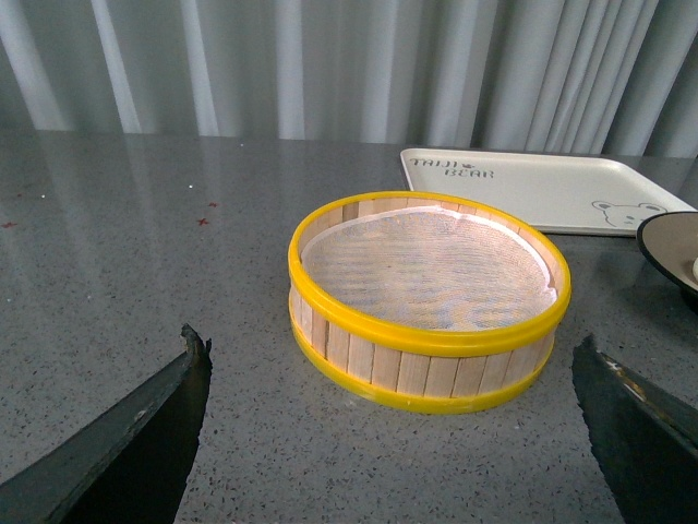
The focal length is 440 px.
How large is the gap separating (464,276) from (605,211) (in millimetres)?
342

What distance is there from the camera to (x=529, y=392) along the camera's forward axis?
310mm

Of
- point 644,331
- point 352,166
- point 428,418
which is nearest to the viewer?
point 428,418

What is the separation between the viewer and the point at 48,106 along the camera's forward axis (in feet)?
2.495

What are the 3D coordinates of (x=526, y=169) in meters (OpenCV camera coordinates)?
(0.295, -0.164, 0.719)

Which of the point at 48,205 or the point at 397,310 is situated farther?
the point at 48,205

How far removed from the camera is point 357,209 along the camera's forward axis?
424 mm

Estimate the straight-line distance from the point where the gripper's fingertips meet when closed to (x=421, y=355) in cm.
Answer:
16.7

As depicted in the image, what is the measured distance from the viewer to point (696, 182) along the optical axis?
2.297ft

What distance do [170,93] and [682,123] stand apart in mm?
933

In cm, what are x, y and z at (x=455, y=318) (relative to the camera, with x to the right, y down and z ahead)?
(8.1, 3.8, 33.1)

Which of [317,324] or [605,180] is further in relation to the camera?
[605,180]

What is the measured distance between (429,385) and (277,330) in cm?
13.5

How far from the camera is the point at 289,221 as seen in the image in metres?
0.514

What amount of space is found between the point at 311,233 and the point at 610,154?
2.368ft

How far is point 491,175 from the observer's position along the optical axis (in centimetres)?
69.5

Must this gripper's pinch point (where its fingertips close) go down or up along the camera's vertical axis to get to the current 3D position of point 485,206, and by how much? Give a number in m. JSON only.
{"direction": "up", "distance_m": 0.081}

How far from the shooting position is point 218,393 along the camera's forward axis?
0.967ft

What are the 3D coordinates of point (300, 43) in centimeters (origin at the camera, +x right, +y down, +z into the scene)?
(-7.6, -35.9, 69.0)

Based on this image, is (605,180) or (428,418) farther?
(605,180)

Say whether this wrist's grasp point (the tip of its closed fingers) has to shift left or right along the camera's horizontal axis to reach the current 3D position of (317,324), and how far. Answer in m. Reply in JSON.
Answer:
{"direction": "left", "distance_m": 0.030}

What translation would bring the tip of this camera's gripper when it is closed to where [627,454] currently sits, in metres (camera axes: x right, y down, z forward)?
(0.045, 0.014, -0.019)

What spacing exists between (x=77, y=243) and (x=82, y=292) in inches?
3.70

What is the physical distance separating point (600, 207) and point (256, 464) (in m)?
0.570

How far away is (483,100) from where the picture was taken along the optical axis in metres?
0.775

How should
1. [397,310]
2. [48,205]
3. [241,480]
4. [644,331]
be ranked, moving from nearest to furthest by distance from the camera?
[241,480] < [397,310] < [644,331] < [48,205]

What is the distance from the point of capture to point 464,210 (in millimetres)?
430
